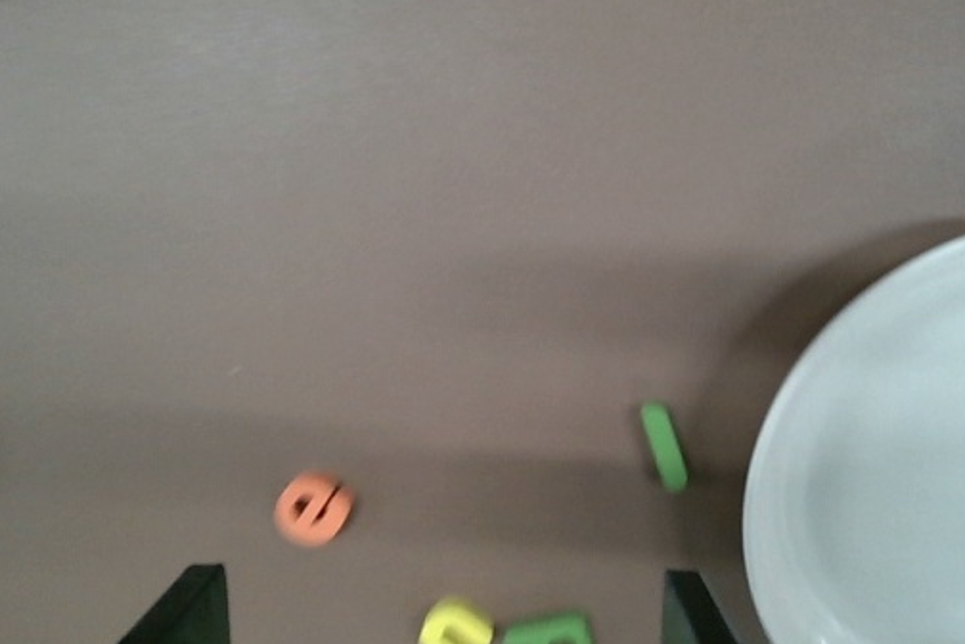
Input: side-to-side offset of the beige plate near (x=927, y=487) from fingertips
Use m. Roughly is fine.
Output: About 0.17 metres to the right, I think.
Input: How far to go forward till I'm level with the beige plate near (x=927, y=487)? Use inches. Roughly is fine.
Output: That'd be 4 inches.
